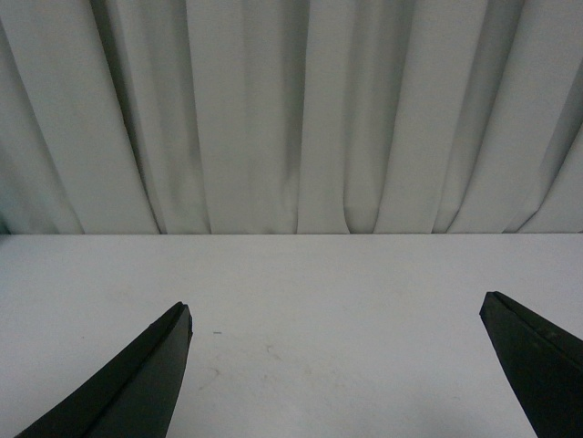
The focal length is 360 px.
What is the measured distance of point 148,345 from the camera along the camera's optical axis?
8.2 centimetres

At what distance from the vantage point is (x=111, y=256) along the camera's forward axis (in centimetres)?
58.3

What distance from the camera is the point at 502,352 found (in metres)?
0.09

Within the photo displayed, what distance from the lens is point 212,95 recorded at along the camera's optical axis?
47.9 centimetres

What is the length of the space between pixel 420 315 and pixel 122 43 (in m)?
0.52

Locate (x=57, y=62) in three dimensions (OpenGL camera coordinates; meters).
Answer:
(-0.299, 0.205, -0.459)

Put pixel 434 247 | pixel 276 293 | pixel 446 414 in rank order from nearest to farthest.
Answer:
pixel 446 414 → pixel 276 293 → pixel 434 247

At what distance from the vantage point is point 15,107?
1.659ft

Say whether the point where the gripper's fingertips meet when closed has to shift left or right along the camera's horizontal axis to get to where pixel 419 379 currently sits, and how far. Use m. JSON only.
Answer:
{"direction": "right", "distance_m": 0.128}

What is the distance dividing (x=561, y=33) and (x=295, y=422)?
0.53 meters

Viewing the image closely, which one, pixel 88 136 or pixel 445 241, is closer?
pixel 88 136

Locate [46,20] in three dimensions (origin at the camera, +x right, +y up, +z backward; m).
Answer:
(-0.294, 0.243, -0.431)

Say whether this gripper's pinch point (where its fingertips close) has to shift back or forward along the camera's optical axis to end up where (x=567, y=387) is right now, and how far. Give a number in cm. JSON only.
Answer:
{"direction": "back", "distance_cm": 3.0}

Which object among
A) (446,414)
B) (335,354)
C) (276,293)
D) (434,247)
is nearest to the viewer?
(446,414)

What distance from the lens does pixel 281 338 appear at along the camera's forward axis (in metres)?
0.43

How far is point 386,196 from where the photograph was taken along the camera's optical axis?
57.7 cm

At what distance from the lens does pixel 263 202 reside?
0.59m

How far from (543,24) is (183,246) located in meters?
0.58

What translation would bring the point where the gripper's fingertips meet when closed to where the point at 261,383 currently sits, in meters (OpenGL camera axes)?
(-0.039, -0.146, -0.280)

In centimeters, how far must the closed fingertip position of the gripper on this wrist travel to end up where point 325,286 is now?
42.5

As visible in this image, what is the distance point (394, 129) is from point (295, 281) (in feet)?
0.85

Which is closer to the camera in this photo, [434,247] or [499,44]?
[499,44]

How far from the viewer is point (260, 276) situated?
53.9 cm

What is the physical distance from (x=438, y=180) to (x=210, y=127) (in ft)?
1.14

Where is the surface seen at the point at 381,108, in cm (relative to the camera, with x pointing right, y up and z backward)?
(12.6, 16.2, -51.0)

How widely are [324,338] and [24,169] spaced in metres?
0.53
